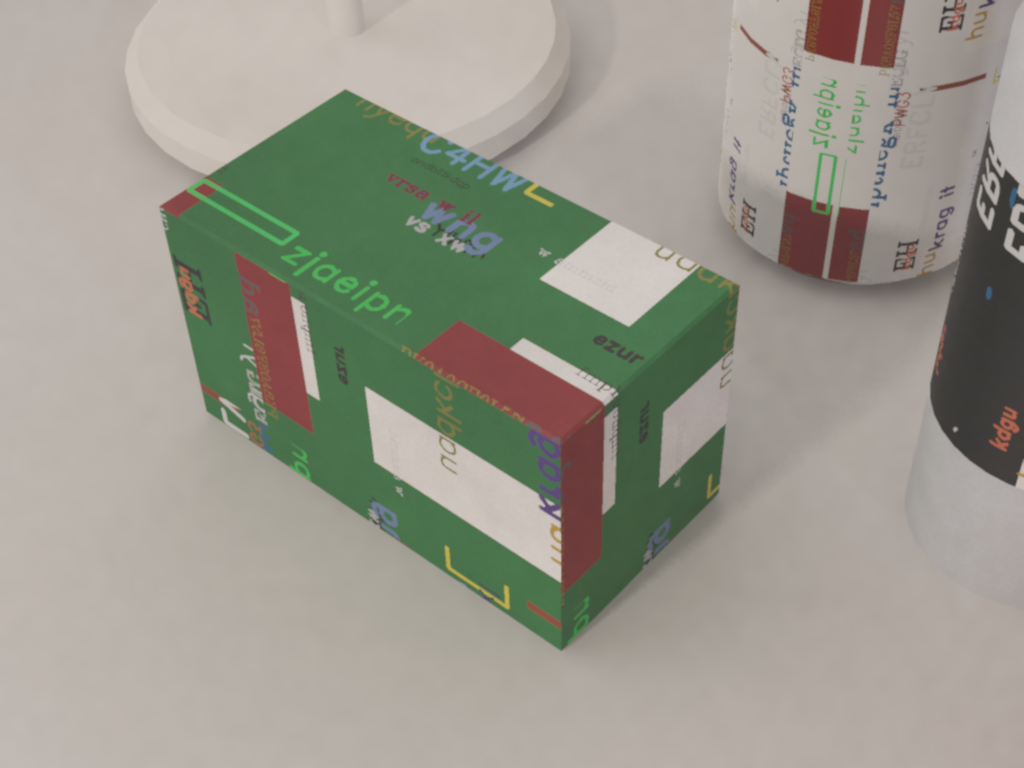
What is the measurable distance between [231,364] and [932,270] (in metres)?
0.203

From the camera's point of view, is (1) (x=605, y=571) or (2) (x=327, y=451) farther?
(2) (x=327, y=451)

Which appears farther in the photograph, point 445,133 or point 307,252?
point 445,133

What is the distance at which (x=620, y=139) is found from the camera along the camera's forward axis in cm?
51.5

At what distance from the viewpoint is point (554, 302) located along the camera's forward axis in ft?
1.145

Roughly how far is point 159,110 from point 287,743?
23.6 centimetres

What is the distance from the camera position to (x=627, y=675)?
1.195ft

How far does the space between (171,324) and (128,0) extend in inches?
7.35

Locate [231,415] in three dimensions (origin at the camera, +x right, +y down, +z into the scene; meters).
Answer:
(-0.075, 0.008, 0.419)

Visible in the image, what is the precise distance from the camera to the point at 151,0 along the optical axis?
23.03 inches

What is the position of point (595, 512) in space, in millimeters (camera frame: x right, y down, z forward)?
(19, 29, 348)

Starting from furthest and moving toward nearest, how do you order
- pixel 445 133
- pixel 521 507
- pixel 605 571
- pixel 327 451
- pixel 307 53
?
pixel 307 53, pixel 445 133, pixel 327 451, pixel 605 571, pixel 521 507

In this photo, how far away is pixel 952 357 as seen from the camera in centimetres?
35.0

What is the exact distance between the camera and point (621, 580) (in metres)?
0.378

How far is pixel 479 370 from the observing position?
33.4 cm

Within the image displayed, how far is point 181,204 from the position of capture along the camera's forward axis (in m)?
0.378

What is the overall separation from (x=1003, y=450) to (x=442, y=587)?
13.6cm
